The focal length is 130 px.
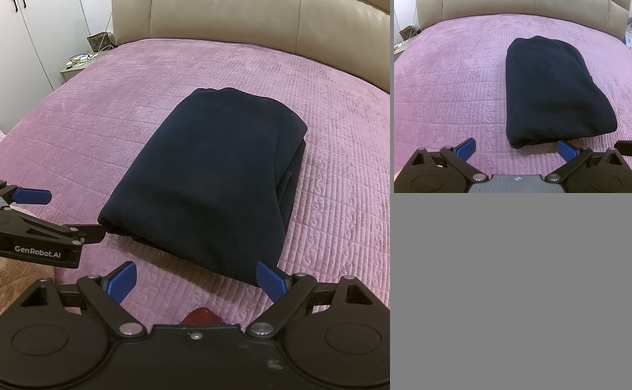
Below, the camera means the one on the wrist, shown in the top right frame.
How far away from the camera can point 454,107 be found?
31.6 centimetres

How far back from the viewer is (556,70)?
29.6 cm

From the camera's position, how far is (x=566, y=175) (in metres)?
0.057

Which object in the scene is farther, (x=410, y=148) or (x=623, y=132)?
(x=623, y=132)

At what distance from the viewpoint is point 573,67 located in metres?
0.315

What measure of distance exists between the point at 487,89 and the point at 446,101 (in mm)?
120

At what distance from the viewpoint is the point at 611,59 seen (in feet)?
1.715

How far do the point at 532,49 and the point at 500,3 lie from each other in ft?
2.133

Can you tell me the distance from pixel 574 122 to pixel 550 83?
0.098m

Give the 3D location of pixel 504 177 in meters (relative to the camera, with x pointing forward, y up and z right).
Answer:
(0.058, -0.043, -0.005)

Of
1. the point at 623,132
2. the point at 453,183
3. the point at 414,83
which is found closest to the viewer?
the point at 453,183

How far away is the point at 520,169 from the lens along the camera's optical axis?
0.786 feet

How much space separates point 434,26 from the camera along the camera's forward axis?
0.714 meters

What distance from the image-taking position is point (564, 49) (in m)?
0.374

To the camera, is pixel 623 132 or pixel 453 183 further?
pixel 623 132

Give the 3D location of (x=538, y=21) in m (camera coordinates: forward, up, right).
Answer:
(0.730, 0.502, 0.159)

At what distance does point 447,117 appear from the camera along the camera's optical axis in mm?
297

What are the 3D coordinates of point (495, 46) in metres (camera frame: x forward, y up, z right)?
(0.500, 0.208, -0.070)

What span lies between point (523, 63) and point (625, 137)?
38.8cm

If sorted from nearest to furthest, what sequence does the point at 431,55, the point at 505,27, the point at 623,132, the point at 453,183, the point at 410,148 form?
1. the point at 453,183
2. the point at 410,148
3. the point at 623,132
4. the point at 431,55
5. the point at 505,27

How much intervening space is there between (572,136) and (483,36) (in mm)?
567

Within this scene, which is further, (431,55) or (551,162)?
(431,55)

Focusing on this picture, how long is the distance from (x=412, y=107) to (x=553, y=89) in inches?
15.80
